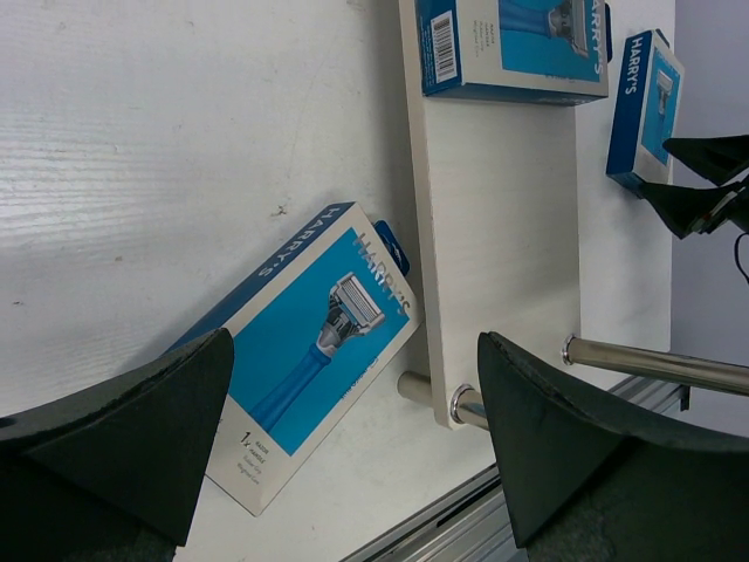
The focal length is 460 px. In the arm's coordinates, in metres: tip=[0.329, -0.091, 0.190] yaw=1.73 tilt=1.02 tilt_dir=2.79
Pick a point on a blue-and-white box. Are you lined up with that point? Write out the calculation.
Blue-and-white box: at (321, 316)
Going straight down, the gripper lands at: (195, 301)
Gap right in the picture ≈ 0.072 m
Gap up in the picture ≈ -0.012 m
Picture right, in the arm's axes = (cos(yaw), sin(yaw)) = (cos(1.73), sin(1.73)) = (-0.159, 0.987)
Picture up, in the arm's axes = (-sin(yaw), cos(yaw)) = (-0.987, -0.159)
Move = gap right × picture right + gap up × picture up = 0.072 × (-0.159, 0.987) + (-0.012) × (-0.987, -0.159) = (0.000, 0.073) m
New position = tip + move = (0.329, -0.091) + (0.000, 0.073) = (0.329, -0.018) m
Length of the move = √(0.000² + 0.073²) = 0.073 m
Lined up (within 0.02 m)? 0.073 ≥ 0.02, so no
